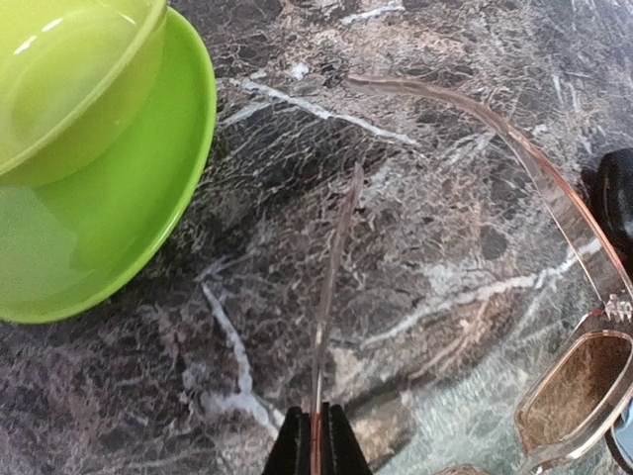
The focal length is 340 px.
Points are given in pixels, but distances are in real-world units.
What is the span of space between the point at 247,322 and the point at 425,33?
0.553 feet

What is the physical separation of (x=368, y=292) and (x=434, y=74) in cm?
11.2

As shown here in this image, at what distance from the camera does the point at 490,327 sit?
0.439 feet

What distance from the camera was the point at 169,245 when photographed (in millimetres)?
121

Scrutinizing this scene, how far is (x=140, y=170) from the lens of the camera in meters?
0.116

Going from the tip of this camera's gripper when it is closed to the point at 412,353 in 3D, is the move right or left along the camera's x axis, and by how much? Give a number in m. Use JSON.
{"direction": "right", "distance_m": 0.040}

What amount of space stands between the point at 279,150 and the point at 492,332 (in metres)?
0.121

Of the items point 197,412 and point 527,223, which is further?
point 527,223

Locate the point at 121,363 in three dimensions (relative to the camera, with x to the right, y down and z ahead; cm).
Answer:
(-7.3, 4.8, 11.2)

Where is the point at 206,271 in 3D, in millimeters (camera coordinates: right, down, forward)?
(-38, 12, 122)

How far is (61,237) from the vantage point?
0.110 m

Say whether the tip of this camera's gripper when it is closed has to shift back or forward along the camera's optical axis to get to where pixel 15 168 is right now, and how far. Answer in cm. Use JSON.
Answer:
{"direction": "back", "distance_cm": 2.6}

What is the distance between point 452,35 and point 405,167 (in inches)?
3.74

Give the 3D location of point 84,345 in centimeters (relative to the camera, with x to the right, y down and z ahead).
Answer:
(-8.9, 4.3, 11.1)

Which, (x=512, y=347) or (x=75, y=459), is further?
(x=512, y=347)

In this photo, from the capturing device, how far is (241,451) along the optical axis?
0.113 meters

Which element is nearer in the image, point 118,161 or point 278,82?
point 118,161

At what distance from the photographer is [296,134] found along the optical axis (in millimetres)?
134

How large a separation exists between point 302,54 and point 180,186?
84 mm

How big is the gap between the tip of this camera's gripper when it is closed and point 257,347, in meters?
0.038

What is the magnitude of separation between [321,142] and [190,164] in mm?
54

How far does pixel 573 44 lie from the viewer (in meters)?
0.178

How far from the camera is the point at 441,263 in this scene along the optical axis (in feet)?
0.442

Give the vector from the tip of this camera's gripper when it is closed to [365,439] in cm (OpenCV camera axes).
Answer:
(2.1, 2.7, 2.8)

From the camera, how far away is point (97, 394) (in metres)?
0.108
